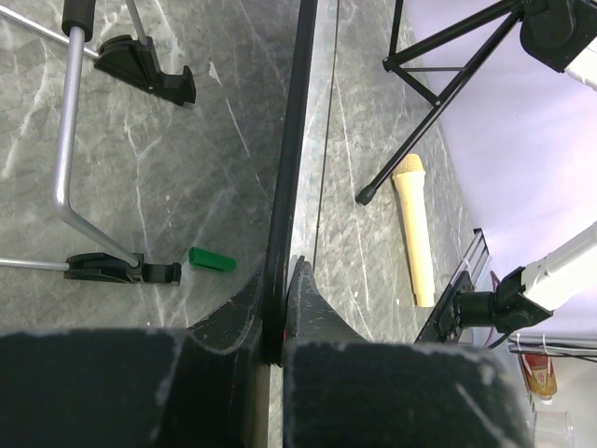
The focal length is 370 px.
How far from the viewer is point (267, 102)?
1.281ft

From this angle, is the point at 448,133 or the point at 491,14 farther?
the point at 448,133

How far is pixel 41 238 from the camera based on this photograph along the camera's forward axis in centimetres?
21.9

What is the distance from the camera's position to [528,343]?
89.0 centimetres

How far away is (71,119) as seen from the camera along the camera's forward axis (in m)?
0.126

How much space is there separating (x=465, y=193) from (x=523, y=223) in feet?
0.472

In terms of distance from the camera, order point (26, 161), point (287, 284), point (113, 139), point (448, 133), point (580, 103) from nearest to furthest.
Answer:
point (287, 284)
point (26, 161)
point (113, 139)
point (580, 103)
point (448, 133)

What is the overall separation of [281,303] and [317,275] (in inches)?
12.21

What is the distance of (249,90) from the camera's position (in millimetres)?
373

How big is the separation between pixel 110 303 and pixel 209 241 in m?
0.092

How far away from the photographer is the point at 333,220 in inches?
17.46

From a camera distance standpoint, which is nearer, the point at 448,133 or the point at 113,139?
the point at 113,139

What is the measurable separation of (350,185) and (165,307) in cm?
29.5

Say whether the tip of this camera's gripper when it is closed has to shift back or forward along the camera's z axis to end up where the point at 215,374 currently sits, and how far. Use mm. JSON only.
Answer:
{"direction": "back", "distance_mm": 104}

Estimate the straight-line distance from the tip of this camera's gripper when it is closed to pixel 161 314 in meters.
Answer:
0.157

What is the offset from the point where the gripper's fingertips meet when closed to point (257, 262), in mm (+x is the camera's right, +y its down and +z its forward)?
(-31, 16, 193)

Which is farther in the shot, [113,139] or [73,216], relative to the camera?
[113,139]

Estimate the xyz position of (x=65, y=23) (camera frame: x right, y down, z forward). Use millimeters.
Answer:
(-86, -75, 134)

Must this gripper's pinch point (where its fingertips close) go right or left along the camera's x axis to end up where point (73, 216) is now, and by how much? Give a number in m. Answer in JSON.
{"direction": "left", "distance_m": 0.072}

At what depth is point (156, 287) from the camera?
0.267m

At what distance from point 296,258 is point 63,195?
7.9 centimetres

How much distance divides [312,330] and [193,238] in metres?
0.236

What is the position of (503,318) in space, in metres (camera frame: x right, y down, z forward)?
(0.338, 0.151, 0.594)

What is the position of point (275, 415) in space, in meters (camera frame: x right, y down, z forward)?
(-0.004, 0.034, 0.064)

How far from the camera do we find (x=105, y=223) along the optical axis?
24.8 centimetres

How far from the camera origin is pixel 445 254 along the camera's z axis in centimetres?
69.6

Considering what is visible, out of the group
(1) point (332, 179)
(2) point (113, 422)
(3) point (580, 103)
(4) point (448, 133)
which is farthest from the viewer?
(4) point (448, 133)
